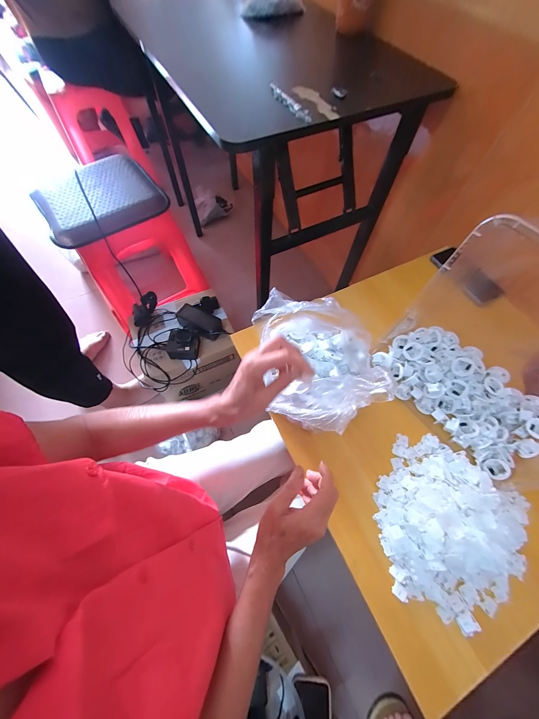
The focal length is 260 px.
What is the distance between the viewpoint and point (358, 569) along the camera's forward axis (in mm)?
369

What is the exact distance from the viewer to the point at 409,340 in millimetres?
473

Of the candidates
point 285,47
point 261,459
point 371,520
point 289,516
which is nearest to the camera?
point 289,516

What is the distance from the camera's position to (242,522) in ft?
1.614

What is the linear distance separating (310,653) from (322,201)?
5.321 feet

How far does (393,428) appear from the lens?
1.472 feet

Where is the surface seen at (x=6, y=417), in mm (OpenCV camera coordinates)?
(-225, 50, 220)

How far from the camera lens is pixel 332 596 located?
721 mm

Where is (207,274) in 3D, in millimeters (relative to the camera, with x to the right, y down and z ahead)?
(-355, -487, 1480)

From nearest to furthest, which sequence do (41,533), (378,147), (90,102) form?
(41,533) < (378,147) < (90,102)

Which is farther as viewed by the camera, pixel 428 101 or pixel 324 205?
pixel 324 205

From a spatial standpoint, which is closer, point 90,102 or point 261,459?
point 261,459

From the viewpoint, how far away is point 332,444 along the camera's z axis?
438 mm

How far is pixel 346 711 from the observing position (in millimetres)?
646

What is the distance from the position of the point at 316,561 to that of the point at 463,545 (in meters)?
0.544

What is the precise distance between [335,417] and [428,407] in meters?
0.216

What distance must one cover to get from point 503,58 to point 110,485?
2.905ft

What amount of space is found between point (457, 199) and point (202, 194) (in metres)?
1.207

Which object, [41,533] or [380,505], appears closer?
[41,533]

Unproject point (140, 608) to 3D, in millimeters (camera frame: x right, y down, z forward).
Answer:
(-109, 209, 216)

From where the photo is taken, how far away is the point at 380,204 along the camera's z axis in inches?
27.75

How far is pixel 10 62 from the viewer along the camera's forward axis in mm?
1386

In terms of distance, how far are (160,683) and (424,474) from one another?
0.397m
